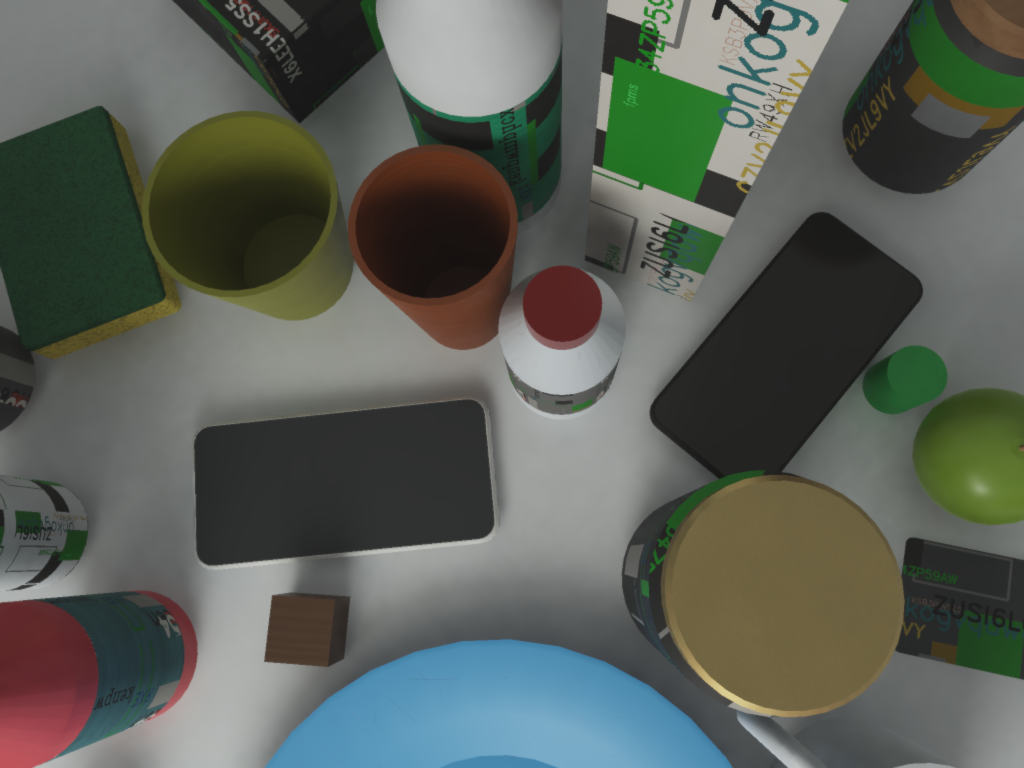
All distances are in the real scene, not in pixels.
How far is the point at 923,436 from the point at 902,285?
0.272 feet

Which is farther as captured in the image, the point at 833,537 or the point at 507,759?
the point at 507,759

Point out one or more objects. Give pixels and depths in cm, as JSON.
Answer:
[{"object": "phone", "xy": [786, 350], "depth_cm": 41.8}, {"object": "sponge", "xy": [77, 236], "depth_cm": 43.2}]

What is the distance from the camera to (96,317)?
0.423 meters

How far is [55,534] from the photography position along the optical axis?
39.5cm

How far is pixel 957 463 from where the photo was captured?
0.364 meters

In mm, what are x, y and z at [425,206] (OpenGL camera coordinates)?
(-38, 78, -375)

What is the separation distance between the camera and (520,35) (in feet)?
0.962

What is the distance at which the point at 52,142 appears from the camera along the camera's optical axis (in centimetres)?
44.3

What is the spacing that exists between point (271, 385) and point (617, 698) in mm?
228

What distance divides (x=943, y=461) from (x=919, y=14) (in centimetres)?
18.7

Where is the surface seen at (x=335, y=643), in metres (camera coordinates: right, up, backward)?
(-0.081, -0.119, -0.390)

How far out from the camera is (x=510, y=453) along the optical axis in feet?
1.389

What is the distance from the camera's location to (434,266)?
1.406ft

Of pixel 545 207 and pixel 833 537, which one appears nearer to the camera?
pixel 833 537

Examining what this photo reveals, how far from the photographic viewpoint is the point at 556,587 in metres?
0.410

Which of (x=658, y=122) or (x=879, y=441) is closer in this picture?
(x=658, y=122)

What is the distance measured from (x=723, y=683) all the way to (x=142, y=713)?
25.9 centimetres
